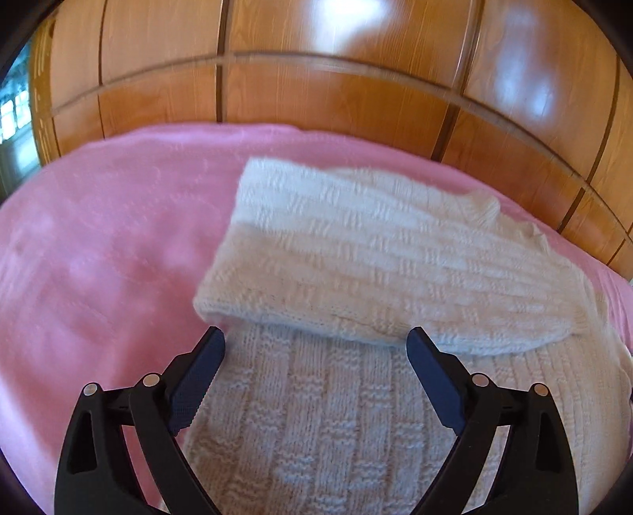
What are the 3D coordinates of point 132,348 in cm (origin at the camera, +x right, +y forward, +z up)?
(-10.3, 10.1, -4.7)

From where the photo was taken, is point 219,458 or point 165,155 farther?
point 165,155

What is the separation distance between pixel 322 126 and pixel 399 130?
12.7 centimetres

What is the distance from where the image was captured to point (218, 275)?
4.58 inches

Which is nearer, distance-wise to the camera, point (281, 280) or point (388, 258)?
point (281, 280)

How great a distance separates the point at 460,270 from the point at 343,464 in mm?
144

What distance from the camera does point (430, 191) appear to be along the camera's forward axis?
219 mm

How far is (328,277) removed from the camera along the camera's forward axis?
0.130 metres

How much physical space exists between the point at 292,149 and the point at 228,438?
301mm

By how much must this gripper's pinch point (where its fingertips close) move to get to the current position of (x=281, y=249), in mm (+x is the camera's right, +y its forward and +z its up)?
(-21, 9, 43)

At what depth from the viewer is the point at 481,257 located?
0.165 m

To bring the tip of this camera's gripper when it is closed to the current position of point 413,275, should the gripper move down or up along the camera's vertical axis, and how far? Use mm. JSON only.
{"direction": "up", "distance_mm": 28}

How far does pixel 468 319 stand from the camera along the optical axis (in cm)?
12.7

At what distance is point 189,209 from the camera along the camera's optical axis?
0.596 feet

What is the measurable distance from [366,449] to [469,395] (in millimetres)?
52

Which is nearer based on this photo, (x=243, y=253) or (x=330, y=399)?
(x=330, y=399)

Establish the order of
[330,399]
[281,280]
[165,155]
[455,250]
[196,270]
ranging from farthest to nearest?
[165,155]
[455,250]
[196,270]
[281,280]
[330,399]

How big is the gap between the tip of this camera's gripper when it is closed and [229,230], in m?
0.081

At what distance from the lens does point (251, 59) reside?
0.913 ft

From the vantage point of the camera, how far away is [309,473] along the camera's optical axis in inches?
2.93

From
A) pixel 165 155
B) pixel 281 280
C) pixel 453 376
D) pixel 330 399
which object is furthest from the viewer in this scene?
pixel 165 155

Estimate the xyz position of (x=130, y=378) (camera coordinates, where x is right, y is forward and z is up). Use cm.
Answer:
(-9.9, 9.0, -6.1)

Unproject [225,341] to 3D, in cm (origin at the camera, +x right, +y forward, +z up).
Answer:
(-4.6, 11.2, -3.9)

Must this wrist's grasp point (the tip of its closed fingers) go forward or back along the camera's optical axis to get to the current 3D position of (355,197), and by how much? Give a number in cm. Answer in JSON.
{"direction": "forward", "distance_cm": 4.2}

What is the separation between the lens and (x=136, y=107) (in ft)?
1.090

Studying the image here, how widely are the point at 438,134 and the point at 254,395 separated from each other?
419mm

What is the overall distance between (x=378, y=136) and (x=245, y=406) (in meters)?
0.398
